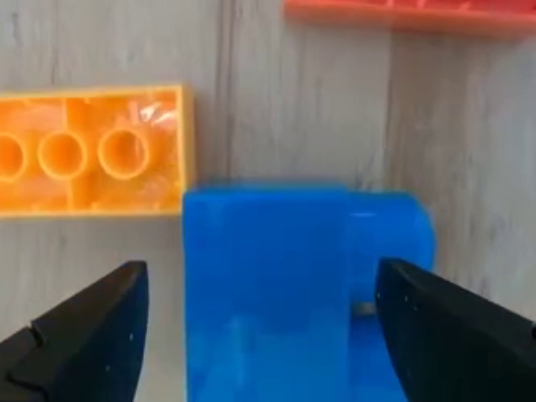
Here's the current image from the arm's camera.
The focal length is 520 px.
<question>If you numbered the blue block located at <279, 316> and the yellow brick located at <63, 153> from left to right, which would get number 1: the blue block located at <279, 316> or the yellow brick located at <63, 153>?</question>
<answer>the yellow brick</answer>
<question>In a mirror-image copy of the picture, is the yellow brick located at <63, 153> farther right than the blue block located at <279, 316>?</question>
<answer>yes</answer>
